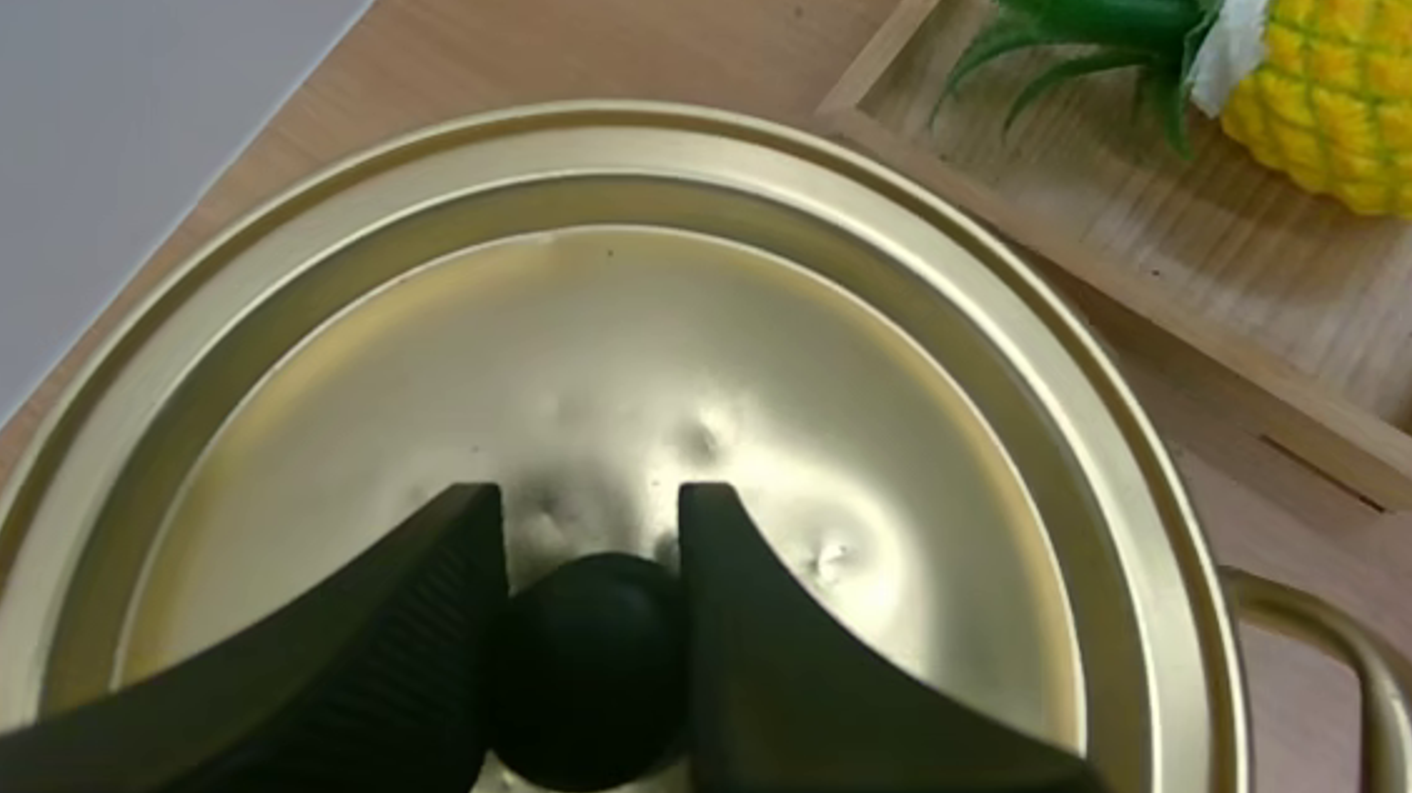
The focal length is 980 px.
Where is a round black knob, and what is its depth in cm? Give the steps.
Position in the image: (592, 671)
Endpoints: (587, 556), (587, 791)
Apparent size = 791 - 556 = 235 px
True size: about 2.6 cm
Depth = focal length * true size / apparent size = 980 * 2.6 / 235 = 10.8 cm
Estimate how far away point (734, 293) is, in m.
0.150
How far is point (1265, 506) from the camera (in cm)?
22.5
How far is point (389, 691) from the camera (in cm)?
8.5
